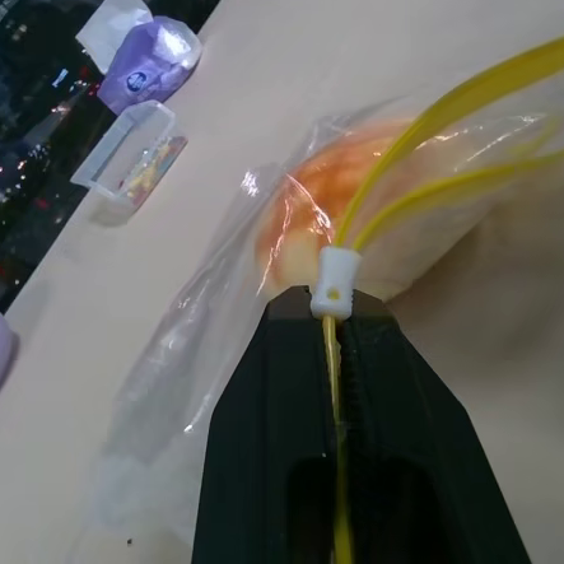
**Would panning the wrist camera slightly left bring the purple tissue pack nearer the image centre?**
yes

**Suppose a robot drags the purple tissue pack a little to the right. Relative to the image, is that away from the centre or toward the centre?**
toward the centre

